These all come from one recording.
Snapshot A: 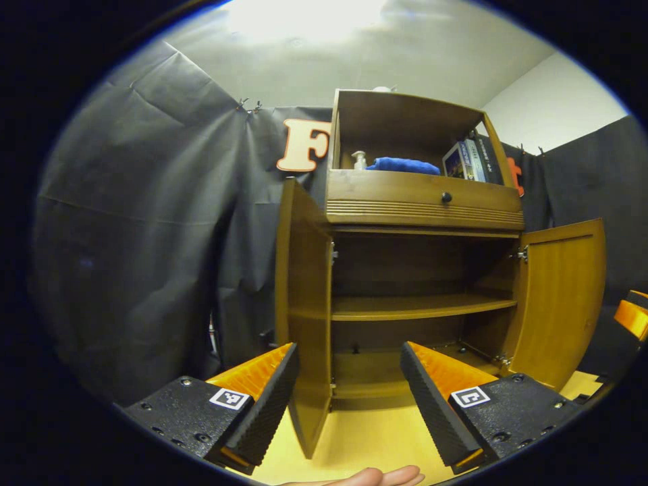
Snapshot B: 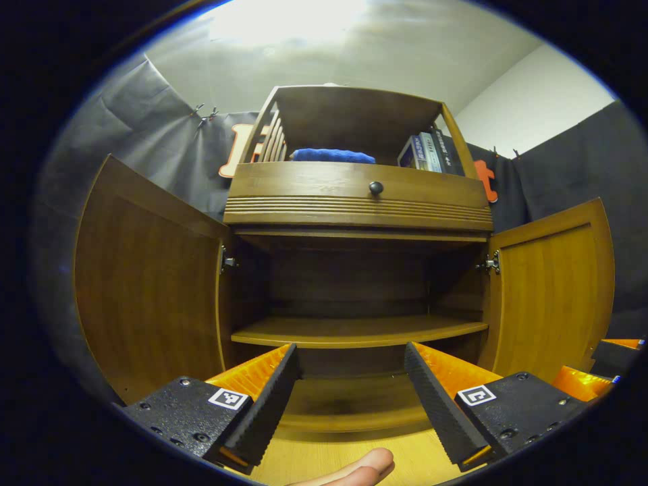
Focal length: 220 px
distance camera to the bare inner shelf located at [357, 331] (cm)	41.9
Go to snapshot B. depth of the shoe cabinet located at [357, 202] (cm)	36.5
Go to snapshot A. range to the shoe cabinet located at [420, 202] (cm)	44.3
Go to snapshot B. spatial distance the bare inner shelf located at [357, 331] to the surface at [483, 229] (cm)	35.9
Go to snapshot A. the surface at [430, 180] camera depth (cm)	45.3
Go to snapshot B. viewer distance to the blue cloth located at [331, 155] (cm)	41.8
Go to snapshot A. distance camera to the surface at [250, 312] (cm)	76.2
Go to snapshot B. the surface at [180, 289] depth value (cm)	22.4
